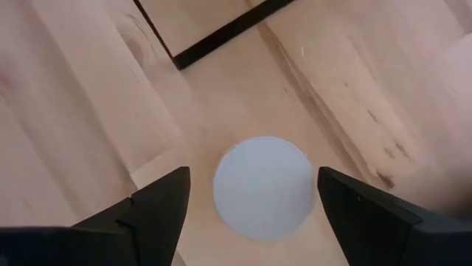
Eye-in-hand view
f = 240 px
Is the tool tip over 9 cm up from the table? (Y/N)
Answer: N.
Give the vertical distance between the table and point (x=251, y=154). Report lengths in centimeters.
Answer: 5.7
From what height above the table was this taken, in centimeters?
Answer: 16.9
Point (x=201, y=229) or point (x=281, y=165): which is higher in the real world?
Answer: point (x=281, y=165)
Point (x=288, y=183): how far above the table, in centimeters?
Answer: 5.8
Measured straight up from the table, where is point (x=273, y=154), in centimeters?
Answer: 5.8
